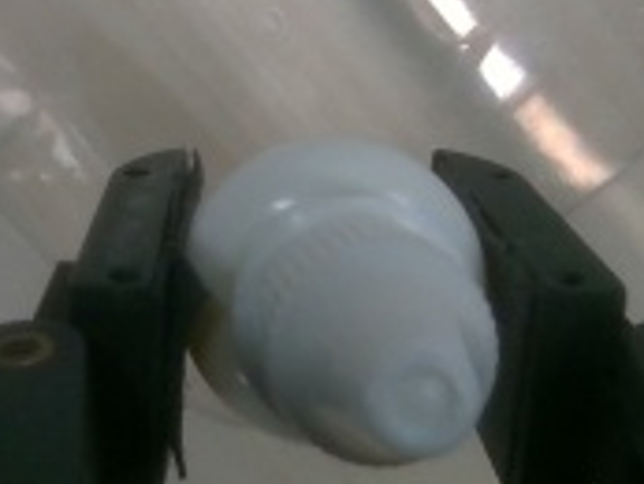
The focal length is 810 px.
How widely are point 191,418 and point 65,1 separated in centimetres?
9.5

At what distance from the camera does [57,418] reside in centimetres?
6.1

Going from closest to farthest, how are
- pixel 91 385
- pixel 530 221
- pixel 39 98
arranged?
1. pixel 91 385
2. pixel 530 221
3. pixel 39 98

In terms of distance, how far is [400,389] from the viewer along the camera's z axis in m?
0.066

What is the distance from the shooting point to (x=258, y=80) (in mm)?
166

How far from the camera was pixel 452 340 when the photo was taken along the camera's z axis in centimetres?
6.8

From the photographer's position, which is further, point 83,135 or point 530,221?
point 83,135

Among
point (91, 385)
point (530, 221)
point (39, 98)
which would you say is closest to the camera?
point (91, 385)

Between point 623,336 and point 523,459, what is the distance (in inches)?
0.60

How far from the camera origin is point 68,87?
16.1 centimetres

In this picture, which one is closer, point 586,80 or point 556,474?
point 556,474

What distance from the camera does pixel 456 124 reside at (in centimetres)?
17.3

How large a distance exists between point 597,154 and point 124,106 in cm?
10.1

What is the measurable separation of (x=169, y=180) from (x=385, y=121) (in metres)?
0.081

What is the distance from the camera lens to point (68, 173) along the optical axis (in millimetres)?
166

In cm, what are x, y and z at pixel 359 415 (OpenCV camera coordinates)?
(0.3, 1.4, 6.7)

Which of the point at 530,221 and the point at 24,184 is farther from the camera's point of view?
the point at 24,184

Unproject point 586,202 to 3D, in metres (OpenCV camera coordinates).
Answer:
(0.056, -0.009, 0.182)

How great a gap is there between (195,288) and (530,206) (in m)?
0.039

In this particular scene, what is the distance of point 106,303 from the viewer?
0.073 m

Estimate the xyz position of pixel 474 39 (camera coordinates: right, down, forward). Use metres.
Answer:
(0.031, -0.042, 0.169)

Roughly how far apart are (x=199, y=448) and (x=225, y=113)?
0.076m

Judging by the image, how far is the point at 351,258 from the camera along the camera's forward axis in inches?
2.88
